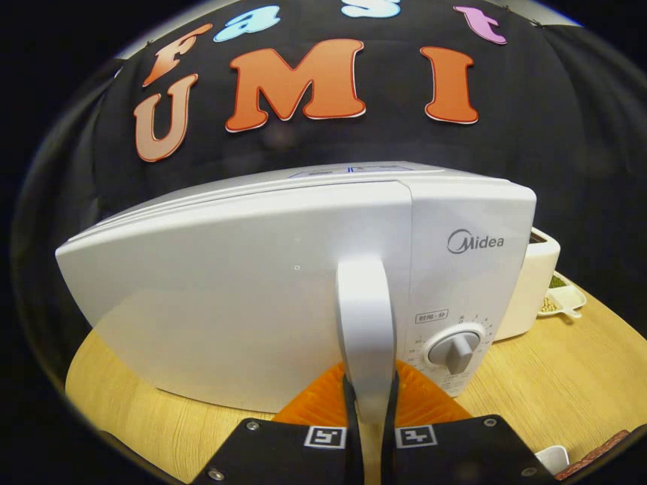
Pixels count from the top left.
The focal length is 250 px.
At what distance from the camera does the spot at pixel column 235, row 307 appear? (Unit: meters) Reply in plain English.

Relative to the camera, the spot at pixel column 235, row 307 sits at a depth of 0.12 m.

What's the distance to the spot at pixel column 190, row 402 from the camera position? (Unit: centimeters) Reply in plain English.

The distance from the camera to the spot at pixel column 190, row 402 is 21 cm.

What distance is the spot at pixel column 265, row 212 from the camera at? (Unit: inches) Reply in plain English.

Measured from the camera, the spot at pixel column 265, row 212 is 4 in away.

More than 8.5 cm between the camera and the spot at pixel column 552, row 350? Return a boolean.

True

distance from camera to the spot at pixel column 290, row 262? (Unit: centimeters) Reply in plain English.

The distance between the lens and the spot at pixel column 290, row 262 is 11 cm.

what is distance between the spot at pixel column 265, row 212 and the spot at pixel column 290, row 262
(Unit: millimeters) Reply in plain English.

Taking depth into account, the spot at pixel column 265, row 212 and the spot at pixel column 290, row 262 are 28 mm apart.

